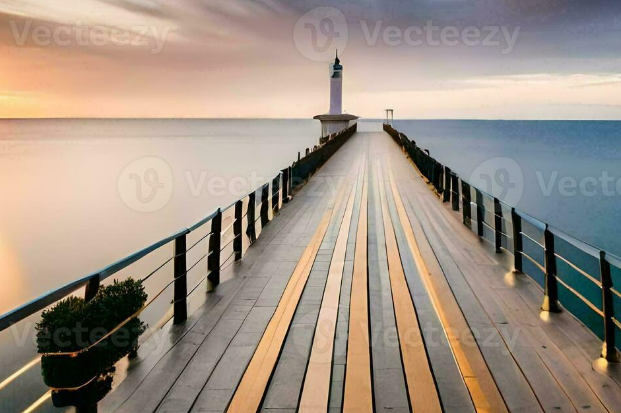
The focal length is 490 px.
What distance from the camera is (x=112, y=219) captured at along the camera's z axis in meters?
30.7

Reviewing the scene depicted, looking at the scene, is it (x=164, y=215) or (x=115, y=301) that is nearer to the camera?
(x=115, y=301)

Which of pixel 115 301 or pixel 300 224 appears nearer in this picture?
pixel 115 301

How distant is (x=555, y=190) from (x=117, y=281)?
38.0 meters

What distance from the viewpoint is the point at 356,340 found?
4.82 m

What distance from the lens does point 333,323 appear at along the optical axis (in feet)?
17.4

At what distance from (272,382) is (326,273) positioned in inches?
127

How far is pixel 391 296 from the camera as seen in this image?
6.08 metres

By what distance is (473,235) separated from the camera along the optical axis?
31.1ft

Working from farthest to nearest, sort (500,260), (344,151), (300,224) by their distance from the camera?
(344,151)
(300,224)
(500,260)

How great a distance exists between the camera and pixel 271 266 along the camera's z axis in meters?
7.72

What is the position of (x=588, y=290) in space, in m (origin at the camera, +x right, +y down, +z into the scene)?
(7.60, 2.32, 12.59)

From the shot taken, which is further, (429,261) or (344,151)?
(344,151)

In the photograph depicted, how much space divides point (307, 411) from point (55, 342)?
1.70m

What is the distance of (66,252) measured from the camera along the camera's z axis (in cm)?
2414

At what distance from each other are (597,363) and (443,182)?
1210cm

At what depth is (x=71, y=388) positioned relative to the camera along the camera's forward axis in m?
3.19

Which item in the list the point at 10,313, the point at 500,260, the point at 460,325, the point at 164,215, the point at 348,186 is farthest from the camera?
the point at 164,215

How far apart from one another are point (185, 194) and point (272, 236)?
3042cm

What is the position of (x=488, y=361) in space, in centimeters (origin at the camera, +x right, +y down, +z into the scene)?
(159, 138, 419)

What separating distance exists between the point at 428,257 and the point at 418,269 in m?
0.71

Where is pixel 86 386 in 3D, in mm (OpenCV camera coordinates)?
(-1412, 1151, 3304)

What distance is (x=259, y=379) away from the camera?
4.12 m
